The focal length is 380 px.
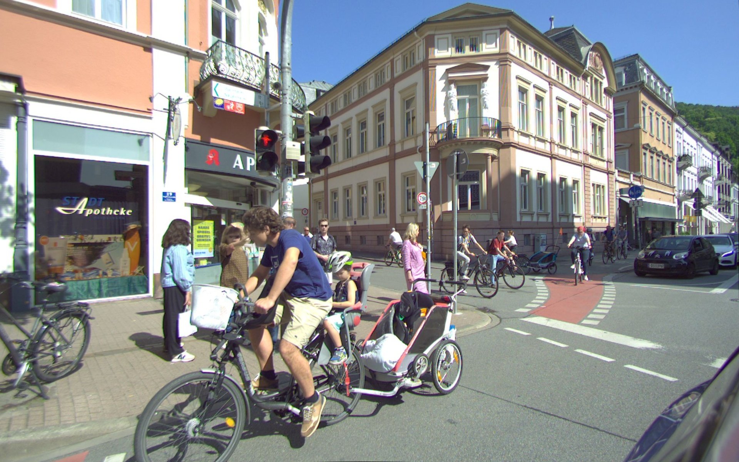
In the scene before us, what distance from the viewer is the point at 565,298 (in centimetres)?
879

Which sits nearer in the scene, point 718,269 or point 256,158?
point 256,158

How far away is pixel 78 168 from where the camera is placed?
8.44 m

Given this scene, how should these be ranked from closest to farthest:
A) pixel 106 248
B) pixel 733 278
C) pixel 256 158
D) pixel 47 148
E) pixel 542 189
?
1. pixel 256 158
2. pixel 47 148
3. pixel 106 248
4. pixel 733 278
5. pixel 542 189

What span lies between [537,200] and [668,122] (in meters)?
32.5

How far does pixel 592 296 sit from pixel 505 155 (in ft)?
37.8

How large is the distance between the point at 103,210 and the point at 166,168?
1.56 m

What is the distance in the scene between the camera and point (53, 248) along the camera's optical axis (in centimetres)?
783

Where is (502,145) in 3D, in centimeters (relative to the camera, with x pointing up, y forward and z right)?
(395, 1937, 701)

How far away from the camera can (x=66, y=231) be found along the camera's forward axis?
27.2 feet

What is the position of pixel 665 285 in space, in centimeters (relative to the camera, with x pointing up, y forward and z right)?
(-159, 1068, 841)

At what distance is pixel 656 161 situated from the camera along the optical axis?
125ft

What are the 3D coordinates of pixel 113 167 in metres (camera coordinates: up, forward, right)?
(1.31, 8.76, -5.76)

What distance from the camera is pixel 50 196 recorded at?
26.7 ft

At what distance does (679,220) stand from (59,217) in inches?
2141

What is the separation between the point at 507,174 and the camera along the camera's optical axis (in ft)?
63.4

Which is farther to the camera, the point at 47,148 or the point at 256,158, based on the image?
the point at 47,148

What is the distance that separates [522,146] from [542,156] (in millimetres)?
2248

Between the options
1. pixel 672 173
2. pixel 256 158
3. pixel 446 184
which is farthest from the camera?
pixel 672 173

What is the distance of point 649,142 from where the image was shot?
35792mm

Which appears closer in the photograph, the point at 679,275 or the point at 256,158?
the point at 256,158

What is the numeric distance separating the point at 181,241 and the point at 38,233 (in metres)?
5.58

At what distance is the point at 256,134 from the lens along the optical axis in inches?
199
